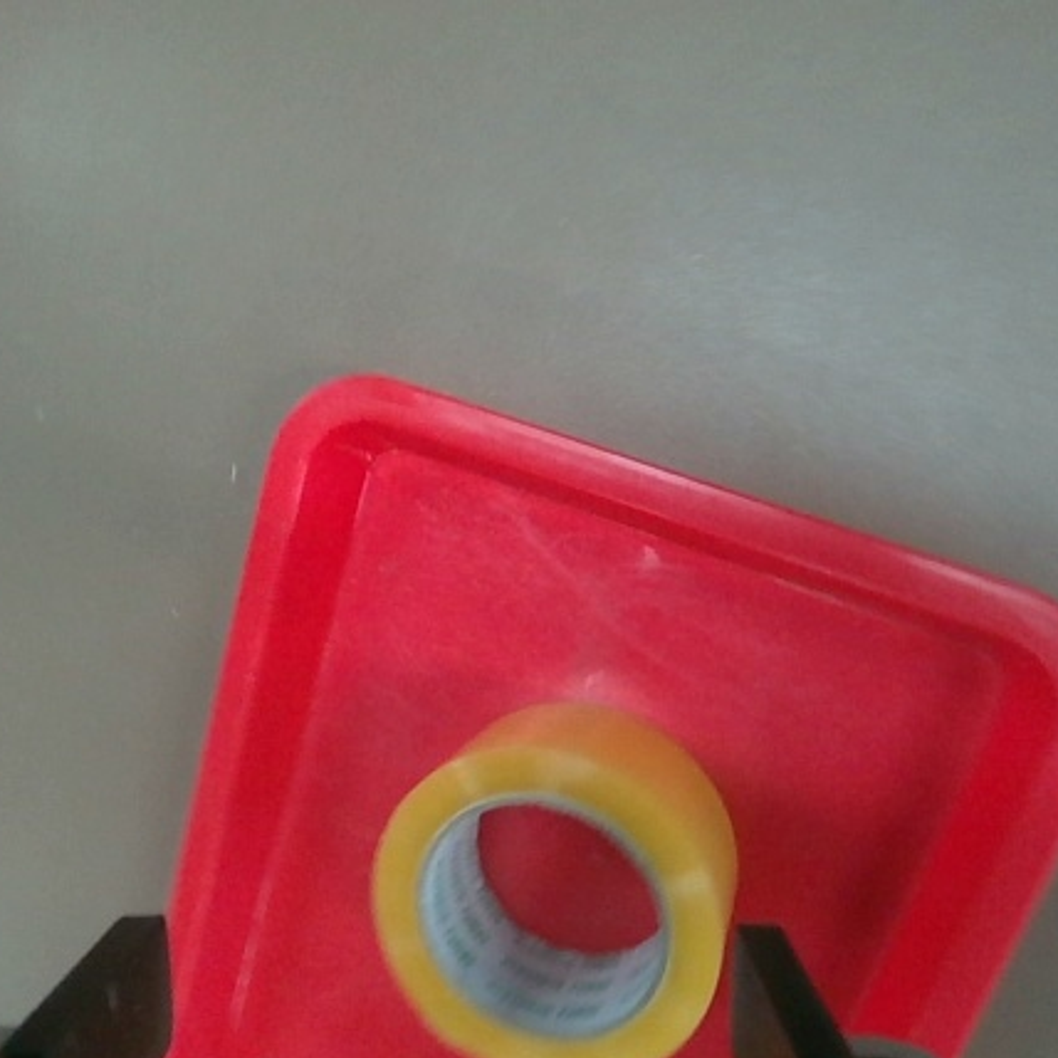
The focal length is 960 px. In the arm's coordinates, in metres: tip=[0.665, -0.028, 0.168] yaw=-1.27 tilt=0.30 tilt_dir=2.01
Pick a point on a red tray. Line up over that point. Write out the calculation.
Red tray: at (898, 718)
Spot straight below the gripper: (634, 696)
Error right in the picture ~ 0.084 m
Error up in the picture ~ -0.001 m
Picture right, in the arm's axes = (cos(yaw), sin(yaw)) = (cos(-1.27), sin(-1.27)) = (0.296, -0.955)
Picture up, in the arm's axes = (-sin(yaw), cos(yaw)) = (0.955, 0.296)
Move = error right * picture right + error up * picture up = 0.084 * (0.296, -0.955) + (-0.001) * (0.955, 0.296) = (0.024, -0.081) m
New position = tip + move = (0.665, -0.028) + (0.024, -0.081) = (0.689, -0.109) m
Length of the move = sqrt(0.024**2 + (-0.081)**2) = 0.084 m
Lined up already (within 0.02 m)? 0.084 >= 0.02, so no
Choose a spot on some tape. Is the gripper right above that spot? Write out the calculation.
Tape: at (552, 1014)
Spot straight below the gripper: (634, 696)
Error right in the picture ~ -0.019 m
Error up in the picture ~ -0.098 m
Picture right, in the arm's axes = (cos(yaw), sin(yaw)) = (cos(-1.27), sin(-1.27)) = (0.296, -0.955)
Picture up, in the arm's axes = (-sin(yaw), cos(yaw)) = (0.955, 0.296)
Move = error right * picture right + error up * picture up = -0.019 * (0.296, -0.955) + (-0.098) * (0.955, 0.296) = (-0.099, -0.011) m
New position = tip + move = (0.665, -0.028) + (-0.099, -0.011) = (0.566, -0.039) m
Length of the move = sqrt((-0.099)**2 + (-0.011)**2) = 0.100 m
Lined up (within 0.02 m)? 0.100 >= 0.02, so no
